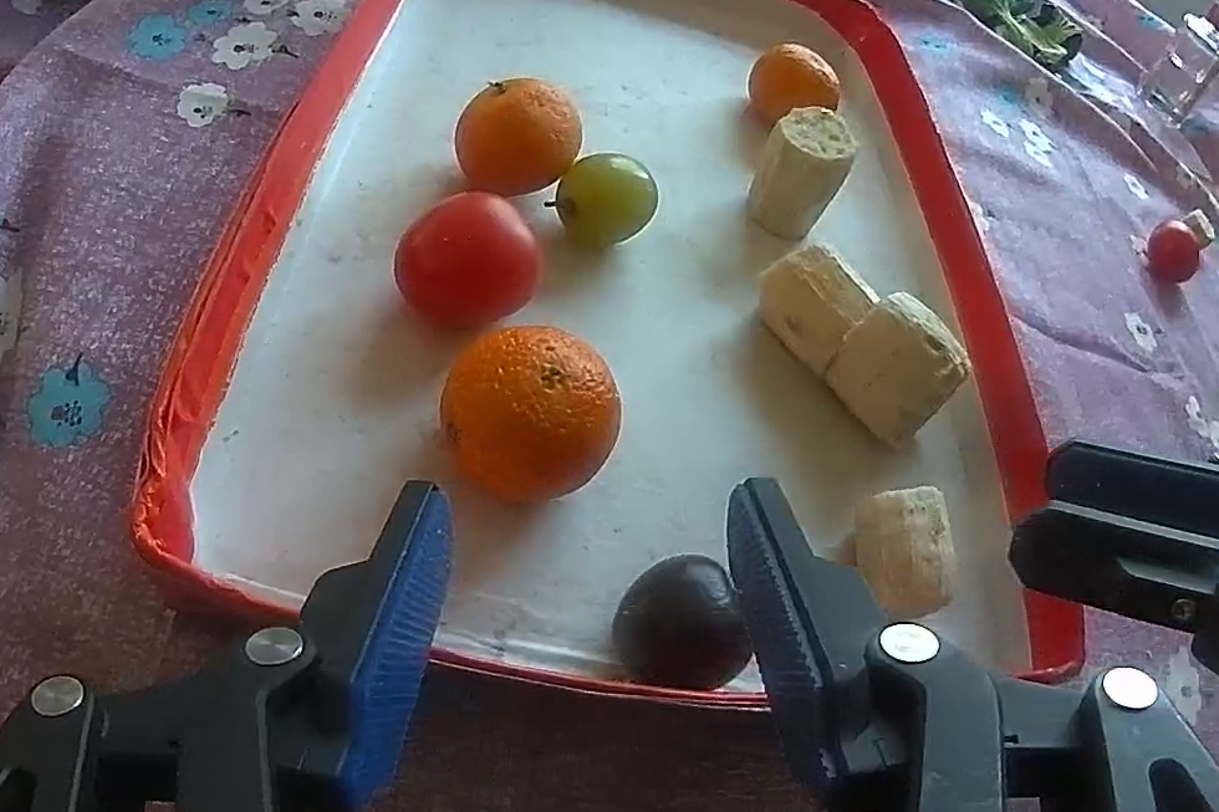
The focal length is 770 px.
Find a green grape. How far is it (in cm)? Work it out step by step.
Position in the image: (607, 197)
Edges: (559, 220), (652, 176)
Apparent size = √((652 - 559)² + (220 - 176)²) = 103 px
Real size ≈ 2.9 cm
Depth = focal length · real size / apparent size = 770 · 2.9 / 103 = 21.7 cm
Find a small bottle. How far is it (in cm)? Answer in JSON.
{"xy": [1189, 62], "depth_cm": 47.2}
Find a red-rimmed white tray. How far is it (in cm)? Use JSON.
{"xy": [281, 212], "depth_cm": 17.6}
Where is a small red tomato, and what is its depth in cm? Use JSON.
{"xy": [1173, 249], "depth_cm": 31.1}
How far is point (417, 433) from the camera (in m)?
0.167
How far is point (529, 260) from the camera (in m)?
0.183
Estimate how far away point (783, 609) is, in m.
0.087
